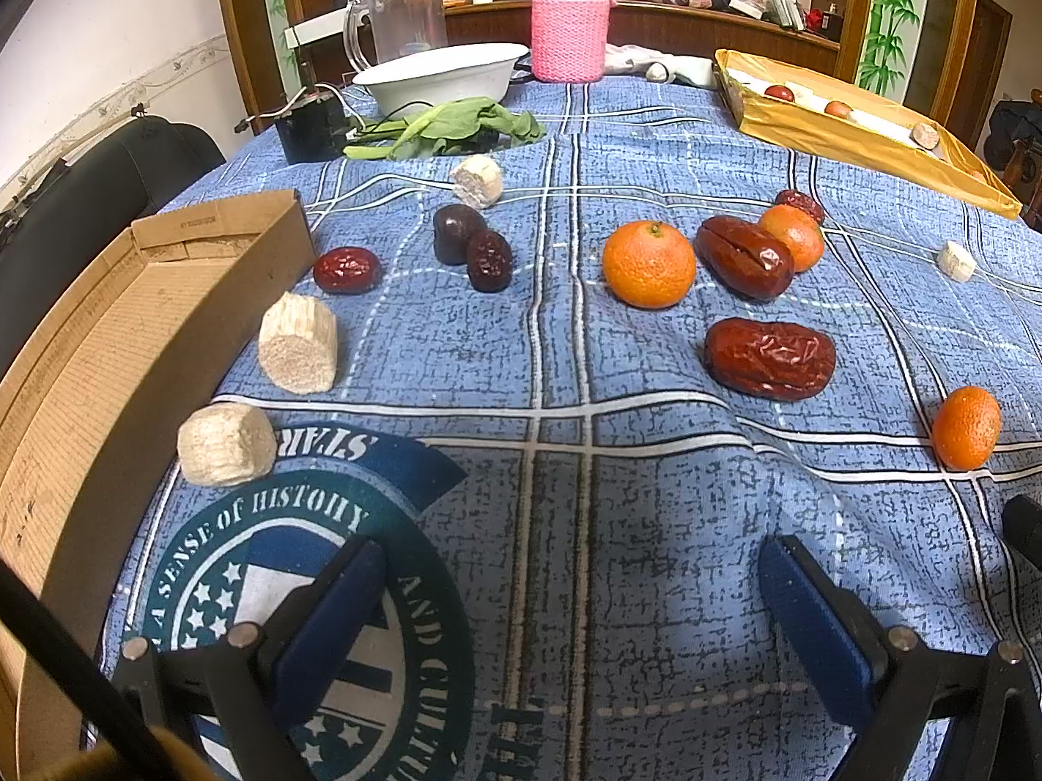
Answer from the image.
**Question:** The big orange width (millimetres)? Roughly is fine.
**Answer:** The big orange: about 34 millimetres.

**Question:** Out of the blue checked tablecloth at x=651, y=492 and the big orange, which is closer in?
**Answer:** Pretty sure it's the blue checked tablecloth.

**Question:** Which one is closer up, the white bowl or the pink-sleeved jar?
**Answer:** That would be the white bowl.

